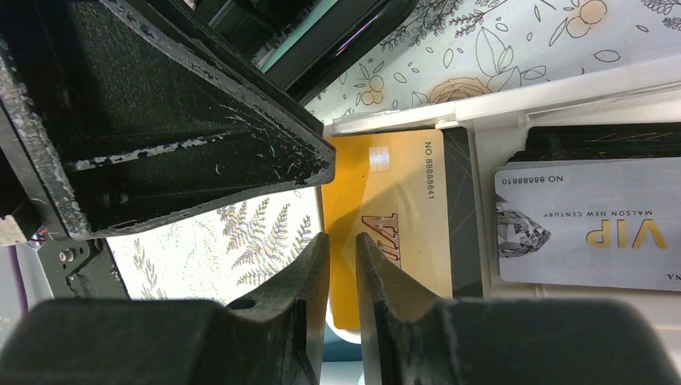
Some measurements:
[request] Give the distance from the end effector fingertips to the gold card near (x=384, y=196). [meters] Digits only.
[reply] 0.026
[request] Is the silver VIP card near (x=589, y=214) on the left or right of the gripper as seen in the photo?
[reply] right
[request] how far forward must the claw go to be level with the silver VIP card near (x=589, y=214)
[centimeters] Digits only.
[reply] 0.8
